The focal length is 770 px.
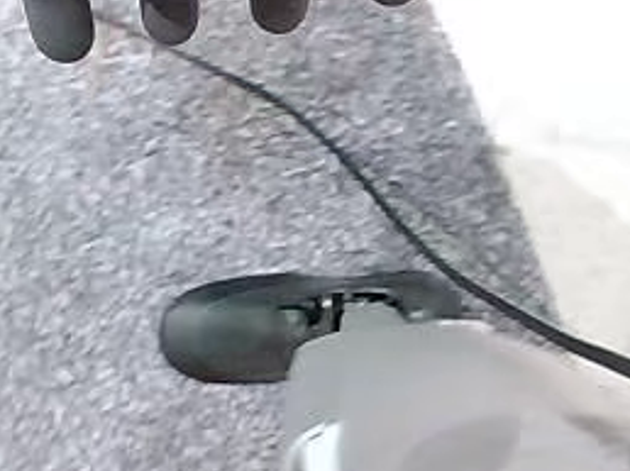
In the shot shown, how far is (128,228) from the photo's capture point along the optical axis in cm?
53.9

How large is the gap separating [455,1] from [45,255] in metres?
0.34

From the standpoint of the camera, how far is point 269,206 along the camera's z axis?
1.774ft

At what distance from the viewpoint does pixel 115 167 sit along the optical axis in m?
0.54

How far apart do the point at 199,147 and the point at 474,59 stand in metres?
0.20

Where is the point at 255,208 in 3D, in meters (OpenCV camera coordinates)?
(-0.042, -0.019, 0.541)

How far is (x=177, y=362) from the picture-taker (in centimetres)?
52.7

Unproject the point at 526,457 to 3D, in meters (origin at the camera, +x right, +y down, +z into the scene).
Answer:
(0.055, 0.058, 0.217)

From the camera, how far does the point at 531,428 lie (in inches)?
9.23

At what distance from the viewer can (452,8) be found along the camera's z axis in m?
0.55

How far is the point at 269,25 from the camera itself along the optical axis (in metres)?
0.18

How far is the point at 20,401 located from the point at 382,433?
1.259 feet

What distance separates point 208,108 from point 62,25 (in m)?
0.40

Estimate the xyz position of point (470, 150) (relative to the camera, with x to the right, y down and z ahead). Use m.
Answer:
(0.105, -0.059, 0.547)

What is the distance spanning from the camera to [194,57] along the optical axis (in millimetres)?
540

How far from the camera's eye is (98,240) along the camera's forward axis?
539mm

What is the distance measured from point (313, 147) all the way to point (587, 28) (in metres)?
0.20

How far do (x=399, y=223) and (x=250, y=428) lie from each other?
0.18 metres
